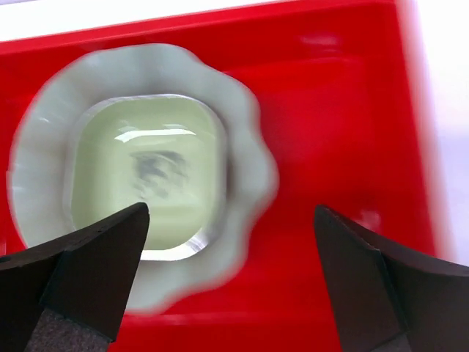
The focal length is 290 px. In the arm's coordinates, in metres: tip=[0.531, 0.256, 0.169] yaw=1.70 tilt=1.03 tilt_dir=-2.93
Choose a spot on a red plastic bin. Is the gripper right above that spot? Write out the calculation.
Red plastic bin: pixel (321, 64)
Going straight down, the gripper lands at: (248, 213)
Error right in the image: about 0.069 m
Error up in the image: about 0.150 m
Image right, in the arm's axes = (cos(yaw), sin(yaw)) = (cos(1.70), sin(1.70)) = (-0.129, 0.992)
Image up, in the arm's axes = (-sin(yaw), cos(yaw)) = (-0.992, -0.129)
Move = error right * image right + error up * image up = 0.069 * (-0.129, 0.992) + 0.150 * (-0.992, -0.129) = (-0.158, 0.049) m
Target = tip + move = (0.531, 0.256) + (-0.158, 0.049) = (0.373, 0.305) m
Length of the move = sqrt((-0.158)^2 + 0.049^2) = 0.165 m
Lined up (within 0.02 m)? 0.165 >= 0.02, so no
